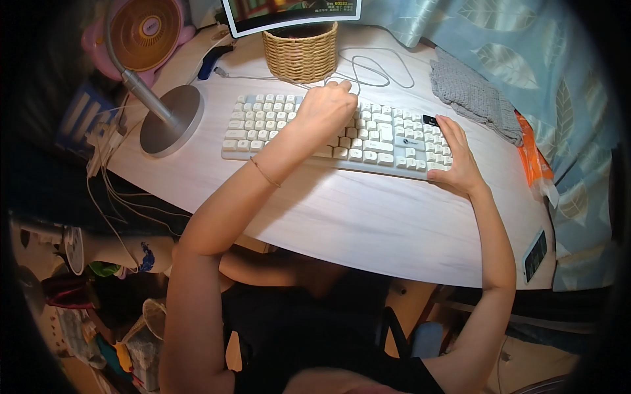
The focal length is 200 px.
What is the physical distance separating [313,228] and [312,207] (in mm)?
31

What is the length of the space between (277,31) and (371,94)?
0.305 meters

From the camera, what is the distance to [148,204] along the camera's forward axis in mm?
384

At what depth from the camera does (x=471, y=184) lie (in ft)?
0.889

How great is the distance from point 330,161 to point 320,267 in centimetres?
32.3

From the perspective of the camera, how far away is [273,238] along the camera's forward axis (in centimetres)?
29.2

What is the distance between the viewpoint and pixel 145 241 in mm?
625

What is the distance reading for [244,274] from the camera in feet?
1.516

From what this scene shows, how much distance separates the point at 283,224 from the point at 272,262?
0.252 meters

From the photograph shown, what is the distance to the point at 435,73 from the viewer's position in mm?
360

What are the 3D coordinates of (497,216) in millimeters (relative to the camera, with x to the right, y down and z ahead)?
(323, 39, 253)

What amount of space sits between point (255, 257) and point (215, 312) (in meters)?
0.298

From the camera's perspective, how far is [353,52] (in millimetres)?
385

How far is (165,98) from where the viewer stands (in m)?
0.330

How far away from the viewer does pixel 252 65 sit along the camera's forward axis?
0.380 m

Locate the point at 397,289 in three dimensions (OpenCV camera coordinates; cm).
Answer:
(38.4, 45.6, 83.6)

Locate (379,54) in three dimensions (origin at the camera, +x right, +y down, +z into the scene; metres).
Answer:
(0.150, -0.340, 0.387)
